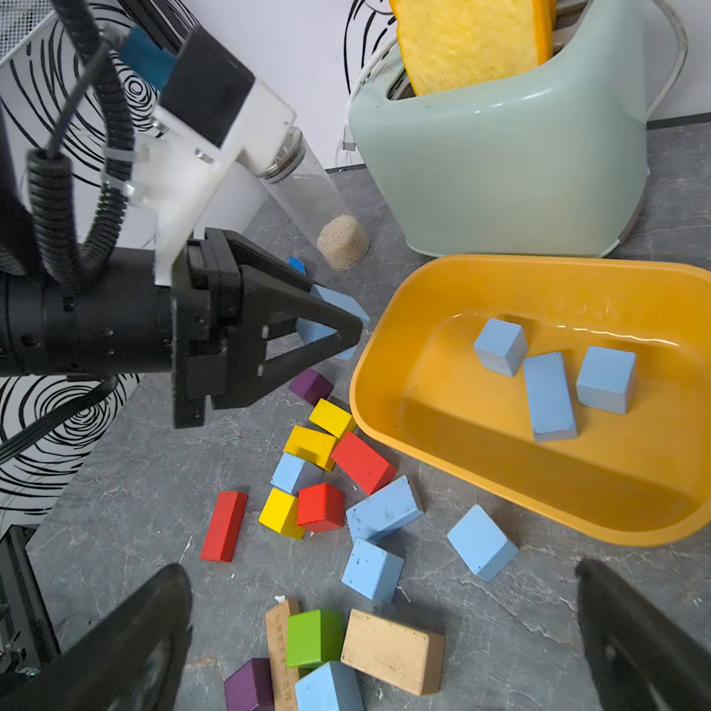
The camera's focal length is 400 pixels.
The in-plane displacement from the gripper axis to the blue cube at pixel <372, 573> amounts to 0.008m left and 0.166m down.
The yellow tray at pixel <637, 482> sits 0.252m from the camera.
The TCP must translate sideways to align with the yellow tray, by 0.160m right.
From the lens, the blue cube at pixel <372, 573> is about 0.280m away.
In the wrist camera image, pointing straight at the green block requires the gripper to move down.
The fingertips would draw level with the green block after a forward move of 0.106m.
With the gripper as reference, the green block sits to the left.
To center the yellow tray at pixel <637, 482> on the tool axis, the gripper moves 0.160m right and 0.093m down.
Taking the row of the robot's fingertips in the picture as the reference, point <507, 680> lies below it.
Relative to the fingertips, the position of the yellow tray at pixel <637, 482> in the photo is higher.
